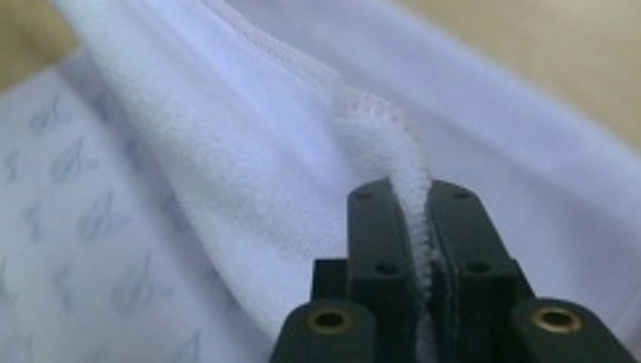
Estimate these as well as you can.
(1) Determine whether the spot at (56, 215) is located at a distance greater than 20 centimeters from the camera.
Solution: yes
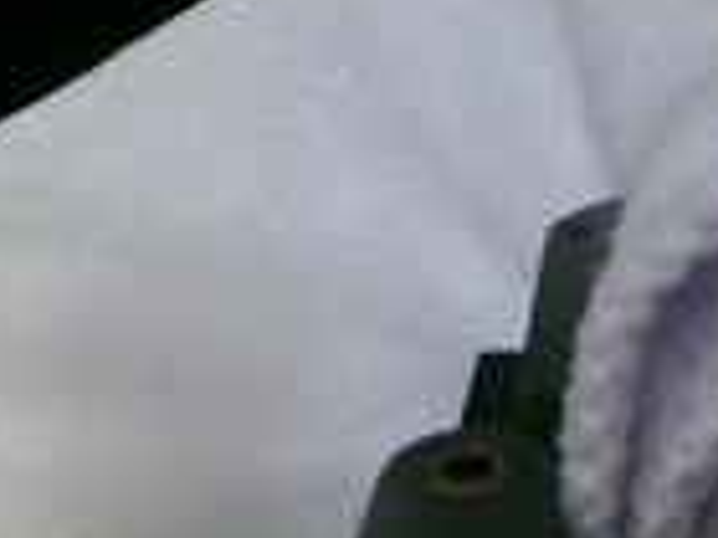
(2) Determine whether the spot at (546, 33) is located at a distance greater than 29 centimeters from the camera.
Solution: no
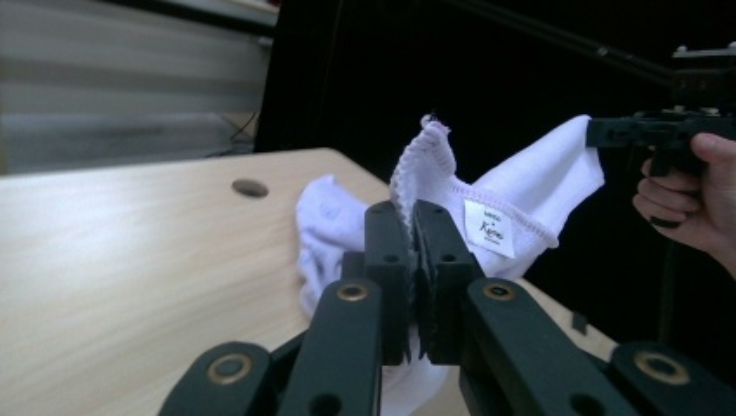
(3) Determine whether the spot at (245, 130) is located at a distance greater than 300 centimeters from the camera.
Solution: no
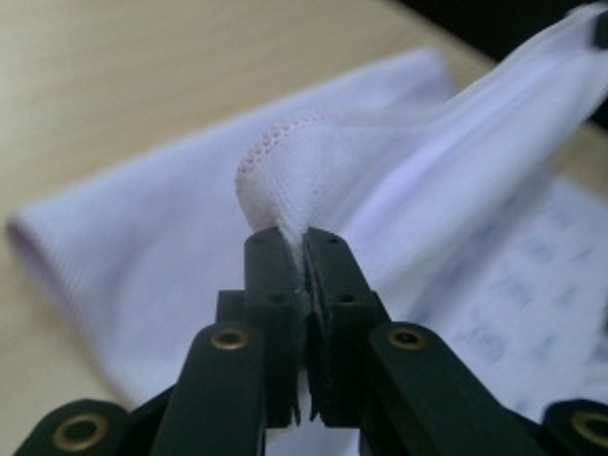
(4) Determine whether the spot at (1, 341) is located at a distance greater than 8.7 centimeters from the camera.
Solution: yes
